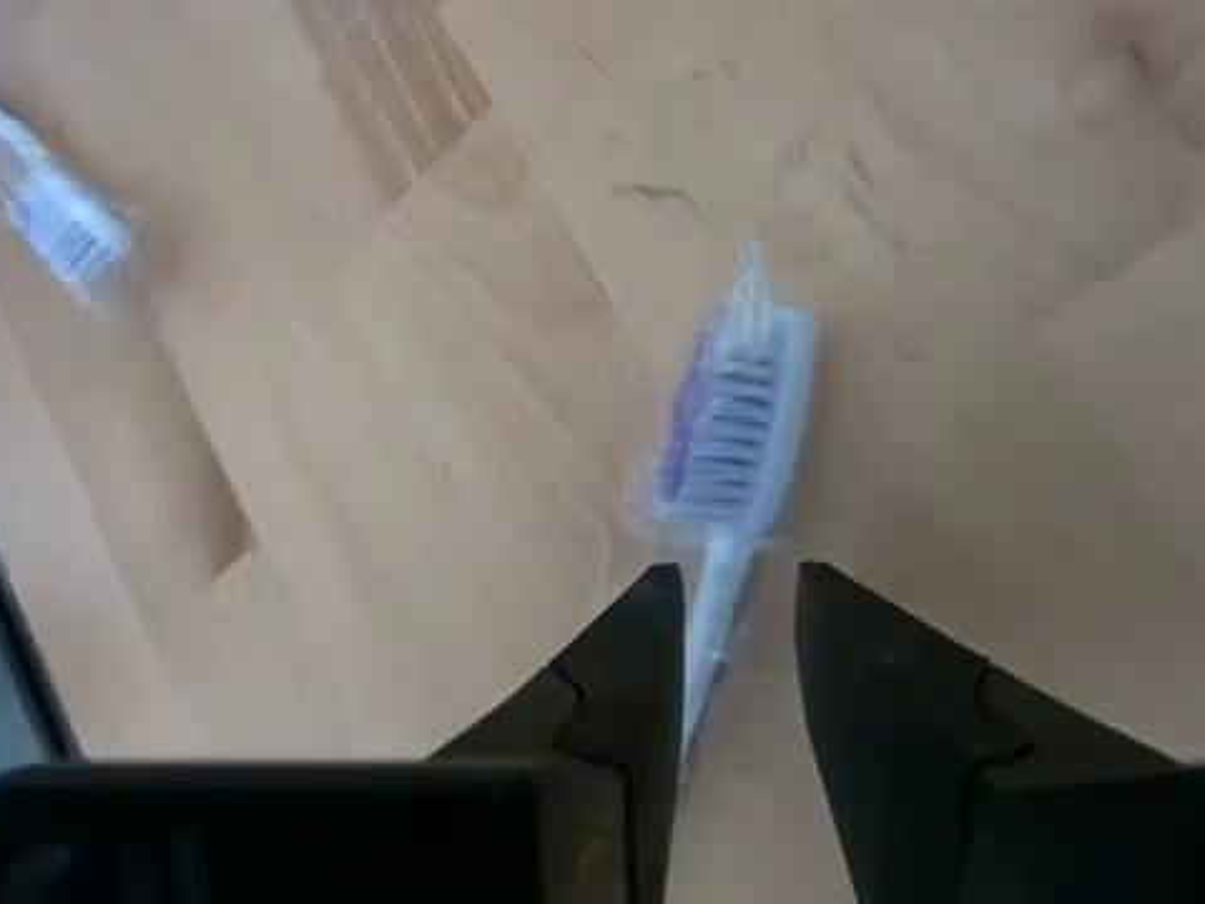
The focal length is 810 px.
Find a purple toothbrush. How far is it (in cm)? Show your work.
Pixel: (724, 453)
Opposite edges: (656, 485), (776, 522)
Size in the image = sqrt((776 - 656)^2 + (522 - 485)^2) = 126 px
Actual size ≈ 1.8 cm
Distance from the camera = focal length * actual size / size in the image = 810 * 1.8 / 126 = 11.6 cm
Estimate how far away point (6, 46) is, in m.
0.188
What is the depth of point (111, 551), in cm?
18.8
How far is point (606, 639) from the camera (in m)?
0.080
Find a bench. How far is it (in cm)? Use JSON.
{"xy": [1055, 453], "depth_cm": 9.7}
